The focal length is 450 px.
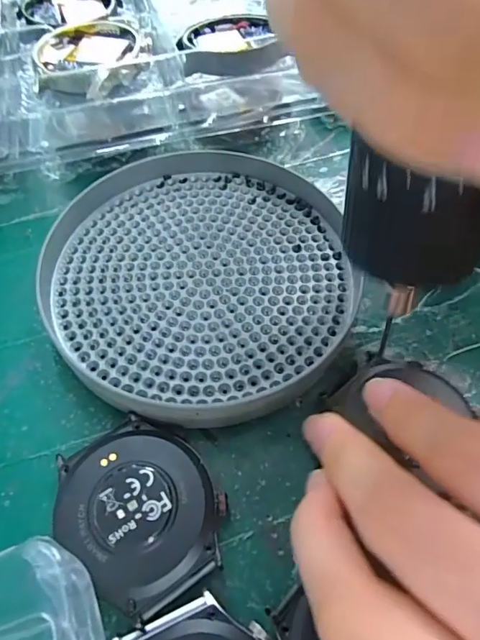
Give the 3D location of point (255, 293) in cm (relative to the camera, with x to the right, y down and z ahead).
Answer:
(0.6, -1.0, 16.7)

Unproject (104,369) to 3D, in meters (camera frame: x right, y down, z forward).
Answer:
(-0.045, 0.016, 0.150)

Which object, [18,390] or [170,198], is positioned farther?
[170,198]

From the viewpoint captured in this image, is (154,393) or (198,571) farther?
(154,393)

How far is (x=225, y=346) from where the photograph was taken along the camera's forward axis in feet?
0.509

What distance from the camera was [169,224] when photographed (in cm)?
18.5

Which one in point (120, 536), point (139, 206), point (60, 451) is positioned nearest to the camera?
point (120, 536)

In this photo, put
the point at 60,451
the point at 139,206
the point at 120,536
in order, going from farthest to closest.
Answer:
the point at 139,206
the point at 60,451
the point at 120,536

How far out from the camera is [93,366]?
0.493 ft

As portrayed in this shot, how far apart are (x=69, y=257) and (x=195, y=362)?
2.67 inches

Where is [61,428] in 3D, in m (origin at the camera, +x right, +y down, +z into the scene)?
(-0.058, 0.035, 0.147)

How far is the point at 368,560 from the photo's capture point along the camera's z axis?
9.4 centimetres

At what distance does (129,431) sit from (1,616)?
53mm

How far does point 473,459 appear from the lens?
95mm

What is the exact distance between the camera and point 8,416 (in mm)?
148

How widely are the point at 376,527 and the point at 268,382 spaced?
0.061 metres

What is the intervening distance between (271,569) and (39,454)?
0.079 metres

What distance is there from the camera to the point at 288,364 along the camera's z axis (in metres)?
0.152

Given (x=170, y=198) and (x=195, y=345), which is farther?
(x=170, y=198)

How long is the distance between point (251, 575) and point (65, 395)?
0.268 ft

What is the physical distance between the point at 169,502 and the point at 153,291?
0.247 feet

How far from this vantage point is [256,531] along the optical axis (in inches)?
5.15

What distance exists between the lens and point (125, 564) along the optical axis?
117 mm
